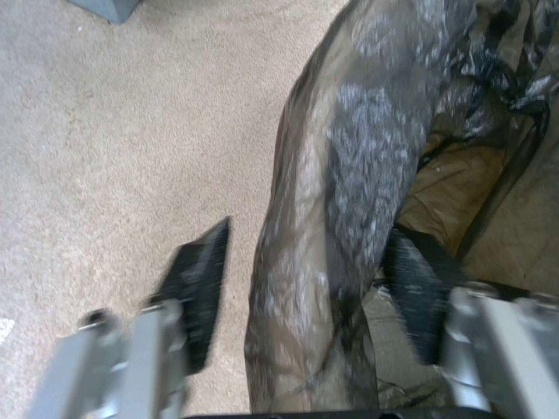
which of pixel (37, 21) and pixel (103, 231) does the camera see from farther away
pixel (37, 21)
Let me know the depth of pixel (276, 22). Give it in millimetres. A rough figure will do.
~476 mm
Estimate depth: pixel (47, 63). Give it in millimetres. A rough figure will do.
~418 mm
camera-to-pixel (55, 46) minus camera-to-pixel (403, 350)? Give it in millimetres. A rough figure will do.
~146 mm
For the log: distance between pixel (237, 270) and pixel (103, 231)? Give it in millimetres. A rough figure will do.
~174 mm
